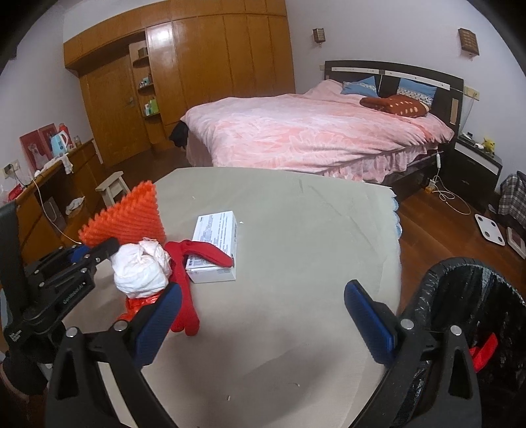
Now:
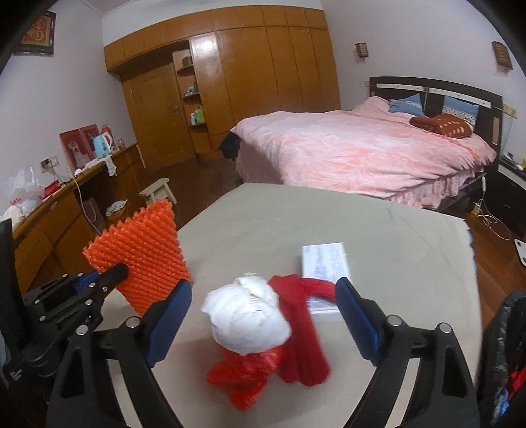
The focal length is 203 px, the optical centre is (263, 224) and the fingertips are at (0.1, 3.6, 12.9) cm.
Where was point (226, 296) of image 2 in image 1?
[125, 251]
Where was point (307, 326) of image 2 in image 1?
[180, 279]
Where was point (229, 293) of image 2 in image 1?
[128, 248]
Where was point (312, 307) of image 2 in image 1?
[192, 265]
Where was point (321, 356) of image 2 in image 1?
[192, 307]
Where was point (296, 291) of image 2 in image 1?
[177, 251]
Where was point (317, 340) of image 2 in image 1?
[191, 293]
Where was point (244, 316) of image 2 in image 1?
[133, 265]
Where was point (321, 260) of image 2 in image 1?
[210, 226]
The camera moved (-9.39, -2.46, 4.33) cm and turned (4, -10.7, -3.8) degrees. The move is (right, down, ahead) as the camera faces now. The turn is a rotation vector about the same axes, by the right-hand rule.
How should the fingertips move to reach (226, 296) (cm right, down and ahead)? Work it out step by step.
In image 1: (125, 251)
Lens distortion: too large to triangulate
Estimated depth ≈ 16.9 cm
Right of the camera ≈ -3.2 cm
Down from the camera ≈ 6.4 cm
From the fingertips = (right, down, depth) - fingertips = (-3.2, 6.4, 16.9) - (0.1, 3.6, 12.9) = (-3.3, 2.8, 4.0) cm
Between the fingers? no
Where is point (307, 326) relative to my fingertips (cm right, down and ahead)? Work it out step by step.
In image 1: (180, 279)
Lens distortion: too large to triangulate
Estimated depth ≈ 16.1 cm
Right of the camera ≈ 4.0 cm
Down from the camera ≈ 9.1 cm
From the fingertips = (right, down, depth) - fingertips = (4.0, 9.1, 16.1) - (0.1, 3.6, 12.9) = (3.9, 5.5, 3.2) cm
Between the fingers? no
